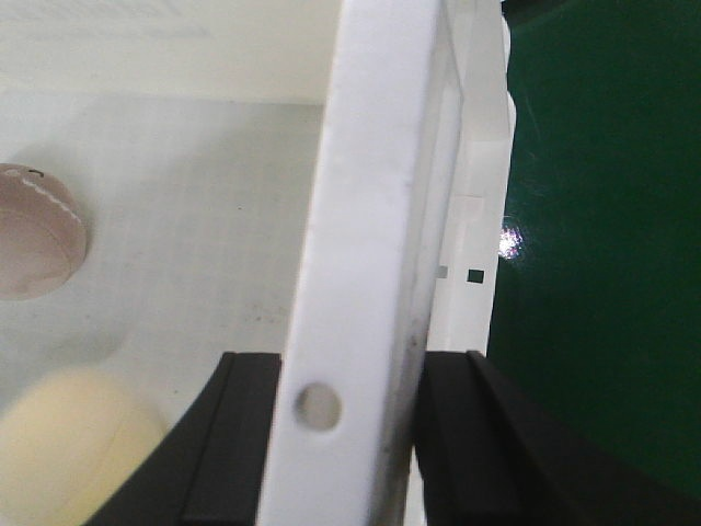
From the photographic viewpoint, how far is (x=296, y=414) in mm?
69

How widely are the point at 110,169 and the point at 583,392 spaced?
336 mm

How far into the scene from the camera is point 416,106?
0.08 m

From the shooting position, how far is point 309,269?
0.07 m

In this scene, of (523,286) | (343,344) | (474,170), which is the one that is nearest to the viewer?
(343,344)

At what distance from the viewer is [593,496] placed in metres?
0.06

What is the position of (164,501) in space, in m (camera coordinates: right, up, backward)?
(-0.023, -0.031, -0.066)

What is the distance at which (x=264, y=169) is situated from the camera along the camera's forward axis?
13.52 inches

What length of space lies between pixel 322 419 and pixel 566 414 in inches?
11.83

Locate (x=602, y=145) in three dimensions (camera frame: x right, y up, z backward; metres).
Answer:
(0.164, 0.065, -0.354)

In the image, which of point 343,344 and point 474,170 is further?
point 474,170

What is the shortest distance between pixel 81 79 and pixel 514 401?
1.188 ft

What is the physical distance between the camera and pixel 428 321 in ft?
0.37

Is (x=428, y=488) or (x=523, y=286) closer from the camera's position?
(x=428, y=488)

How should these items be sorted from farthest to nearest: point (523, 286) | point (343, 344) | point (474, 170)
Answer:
point (523, 286) → point (474, 170) → point (343, 344)

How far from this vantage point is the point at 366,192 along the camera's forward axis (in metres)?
0.08

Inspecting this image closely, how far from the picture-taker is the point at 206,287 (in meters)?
0.34

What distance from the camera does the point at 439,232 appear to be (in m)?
0.12

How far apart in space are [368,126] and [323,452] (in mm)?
45

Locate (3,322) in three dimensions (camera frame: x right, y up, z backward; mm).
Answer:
(-230, -51, -362)

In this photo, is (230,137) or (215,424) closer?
(215,424)

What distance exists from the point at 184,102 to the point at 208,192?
6.4 cm

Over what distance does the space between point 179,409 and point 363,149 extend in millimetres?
281
